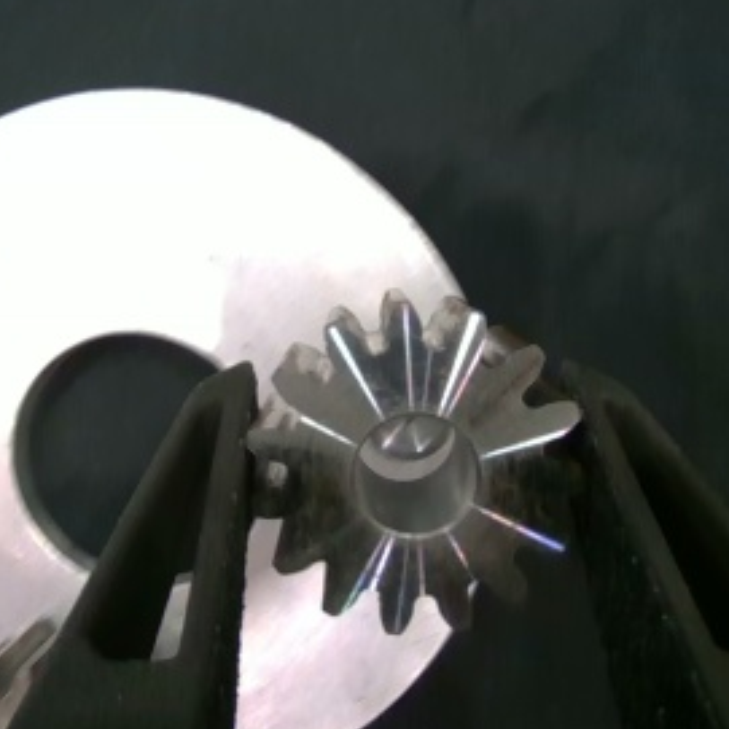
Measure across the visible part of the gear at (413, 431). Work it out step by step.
Real size ≈ 3.8 cm
Edge pixels: (385, 627), (429, 324)
Apparent size = √((429 - 385)² + (627 - 324)²) = 306 px
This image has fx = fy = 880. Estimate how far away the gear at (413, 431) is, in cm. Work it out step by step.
Distance = focal length × real size / apparent size = 880 × 3.8 / 306 = 10.9 cm
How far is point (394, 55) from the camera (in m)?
0.158
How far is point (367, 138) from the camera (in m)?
0.161
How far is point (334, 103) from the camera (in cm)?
16.0
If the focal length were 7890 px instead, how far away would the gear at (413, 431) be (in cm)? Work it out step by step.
Distance = focal length × real size / apparent size = 7890 × 3.8 / 306 = 98.0 cm
